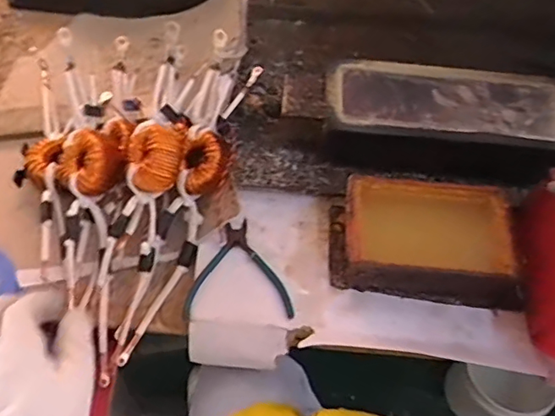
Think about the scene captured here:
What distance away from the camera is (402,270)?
0.612m

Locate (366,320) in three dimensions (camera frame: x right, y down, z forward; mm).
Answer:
(103, 130, 636)

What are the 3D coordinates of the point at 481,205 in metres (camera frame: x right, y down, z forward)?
(0.250, -0.003, 0.675)

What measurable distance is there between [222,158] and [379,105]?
223 millimetres

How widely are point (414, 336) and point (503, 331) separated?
10.2 centimetres

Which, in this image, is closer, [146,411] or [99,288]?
[99,288]

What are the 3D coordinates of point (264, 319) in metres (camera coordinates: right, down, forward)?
(-0.015, 0.127, 0.629)

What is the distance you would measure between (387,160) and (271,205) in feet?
0.545

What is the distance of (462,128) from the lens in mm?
694

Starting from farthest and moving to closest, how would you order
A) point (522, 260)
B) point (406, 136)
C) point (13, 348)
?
point (406, 136) → point (522, 260) → point (13, 348)

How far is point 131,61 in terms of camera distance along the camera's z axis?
35.86 inches

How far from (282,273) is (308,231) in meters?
0.069

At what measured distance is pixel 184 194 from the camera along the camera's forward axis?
681 millimetres

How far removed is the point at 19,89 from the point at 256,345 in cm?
55.6

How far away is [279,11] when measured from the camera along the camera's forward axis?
0.916m

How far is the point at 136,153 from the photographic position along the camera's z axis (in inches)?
26.18

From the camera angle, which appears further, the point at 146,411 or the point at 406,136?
the point at 146,411

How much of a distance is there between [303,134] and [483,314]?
0.322 meters

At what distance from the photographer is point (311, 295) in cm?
65.1

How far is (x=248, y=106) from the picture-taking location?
784mm

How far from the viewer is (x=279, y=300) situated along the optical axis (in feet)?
2.116

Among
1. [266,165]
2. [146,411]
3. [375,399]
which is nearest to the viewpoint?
[266,165]

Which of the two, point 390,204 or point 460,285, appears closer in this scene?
point 460,285
